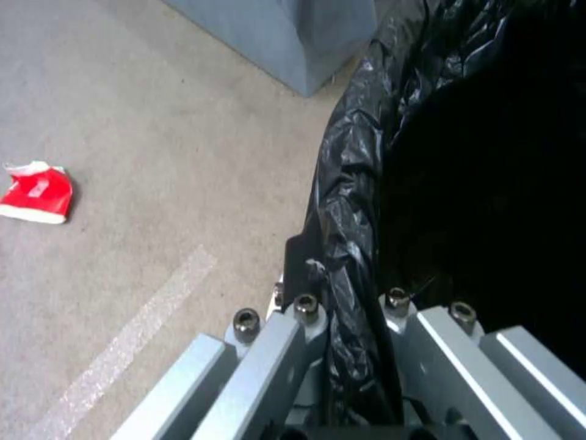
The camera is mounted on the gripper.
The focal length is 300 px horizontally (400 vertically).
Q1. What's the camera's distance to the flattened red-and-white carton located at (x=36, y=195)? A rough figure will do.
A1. 57 cm

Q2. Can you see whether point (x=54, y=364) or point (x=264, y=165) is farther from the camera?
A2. point (x=264, y=165)

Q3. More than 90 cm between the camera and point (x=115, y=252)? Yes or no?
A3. no

